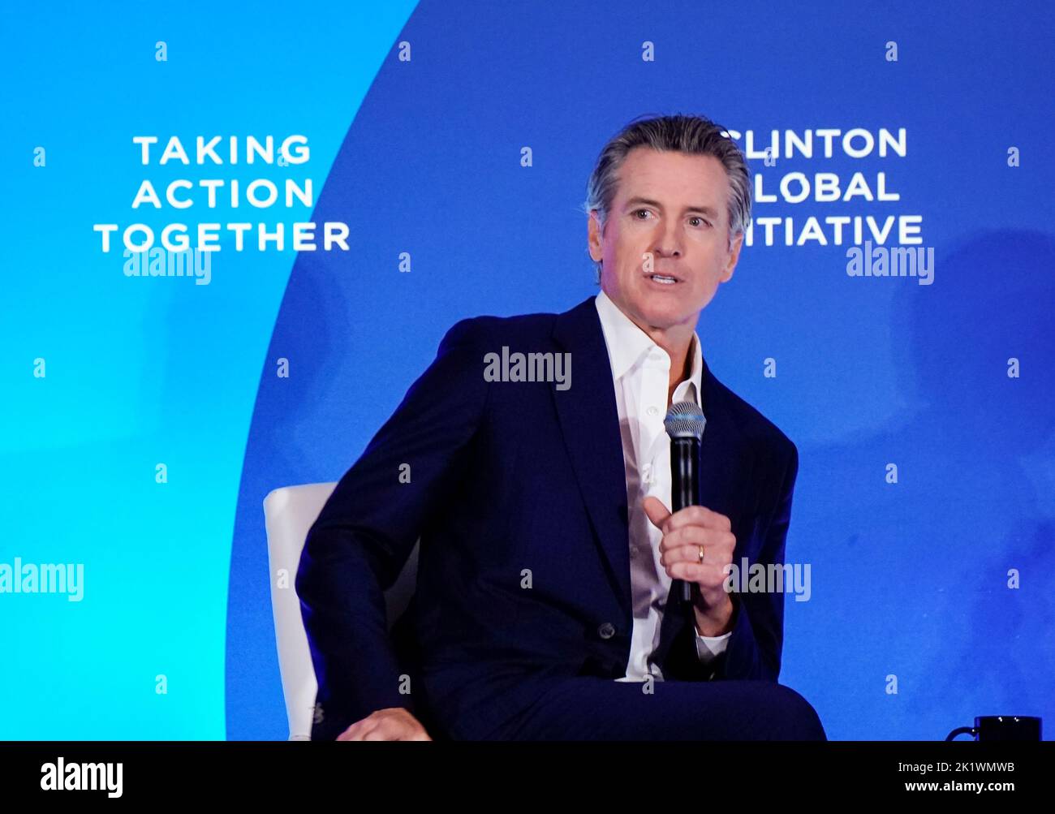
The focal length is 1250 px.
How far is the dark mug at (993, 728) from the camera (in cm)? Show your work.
Opposite edges: (948, 733), (1042, 732)
Actual span ≈ 24.2 cm
Span in the image = sqrt((1042 - 948)^2 + (733 - 732)^2) = 94 px
Distance = focal length * actual span / span in the image = 1250 * 24.2 / 94 = 321.8 cm
